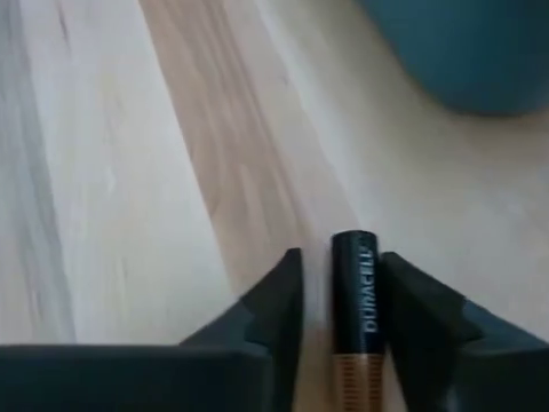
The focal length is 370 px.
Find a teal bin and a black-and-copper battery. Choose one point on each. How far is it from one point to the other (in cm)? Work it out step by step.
Teal bin: at (502, 56), depth ≈ 8.8 cm
Black-and-copper battery: at (358, 332), depth ≈ 8.0 cm
Offset in the image plane ≈ 7.3 cm
Depth offset = 8.8 − 8.0 = 0.8 cm
Total distance = √(offset in the image plane² + depth offset²) = √(7.3² + 0.8²) = 7.3 cm
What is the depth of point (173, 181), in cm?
9.9
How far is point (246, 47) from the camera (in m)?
0.12
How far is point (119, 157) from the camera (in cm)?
10.0
